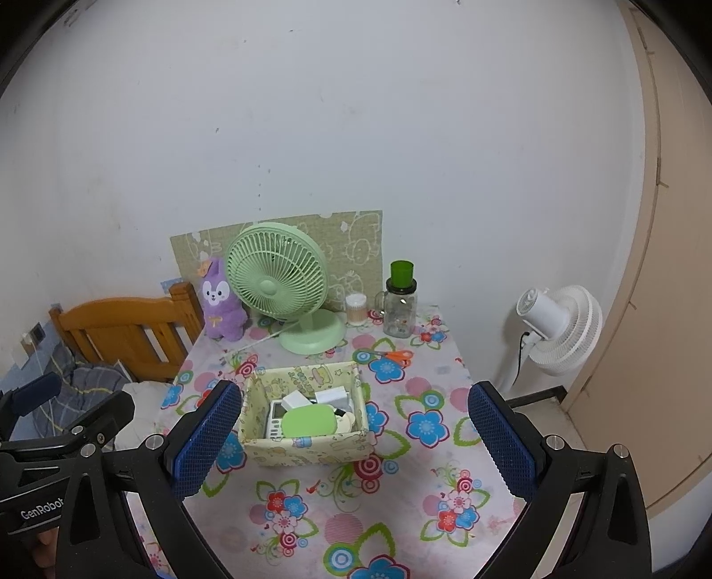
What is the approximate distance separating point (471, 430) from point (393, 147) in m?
0.629

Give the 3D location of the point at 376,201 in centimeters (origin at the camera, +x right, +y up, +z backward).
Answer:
(5.6, 25.5, -63.8)

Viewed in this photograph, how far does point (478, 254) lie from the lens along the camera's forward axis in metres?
0.723

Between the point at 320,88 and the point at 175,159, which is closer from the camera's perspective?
the point at 320,88

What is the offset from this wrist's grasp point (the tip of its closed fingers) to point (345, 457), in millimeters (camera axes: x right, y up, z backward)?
(-15, -206, -260)

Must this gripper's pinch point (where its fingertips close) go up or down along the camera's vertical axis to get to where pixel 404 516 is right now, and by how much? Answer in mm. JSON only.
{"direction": "down", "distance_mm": 283}

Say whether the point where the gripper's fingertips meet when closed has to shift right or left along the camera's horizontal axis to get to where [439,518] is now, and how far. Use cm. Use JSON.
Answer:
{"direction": "right", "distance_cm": 12.9}

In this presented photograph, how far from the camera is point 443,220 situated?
26.28 inches

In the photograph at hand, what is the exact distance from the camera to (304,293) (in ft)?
1.678

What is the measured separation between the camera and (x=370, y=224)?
670 millimetres

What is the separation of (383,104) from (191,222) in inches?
22.58

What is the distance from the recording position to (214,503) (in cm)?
32.8

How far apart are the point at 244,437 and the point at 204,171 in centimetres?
61.0

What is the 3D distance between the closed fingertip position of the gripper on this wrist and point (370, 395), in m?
0.431

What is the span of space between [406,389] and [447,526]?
292 mm

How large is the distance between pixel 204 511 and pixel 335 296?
2.060 feet

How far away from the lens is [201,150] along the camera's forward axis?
524 millimetres

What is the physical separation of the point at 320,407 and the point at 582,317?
0.720m

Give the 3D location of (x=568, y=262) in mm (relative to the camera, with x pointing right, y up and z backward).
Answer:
(756, 148, -743)

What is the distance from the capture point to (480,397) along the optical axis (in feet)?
0.308

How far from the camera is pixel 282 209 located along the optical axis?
2.084 ft

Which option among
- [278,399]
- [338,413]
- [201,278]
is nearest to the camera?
[338,413]

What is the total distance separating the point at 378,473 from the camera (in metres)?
0.389

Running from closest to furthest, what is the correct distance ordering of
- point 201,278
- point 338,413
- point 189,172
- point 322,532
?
point 322,532 → point 338,413 → point 189,172 → point 201,278

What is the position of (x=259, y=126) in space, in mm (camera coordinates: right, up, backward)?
(-221, 416, -514)

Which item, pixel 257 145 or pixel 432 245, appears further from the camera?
pixel 432 245
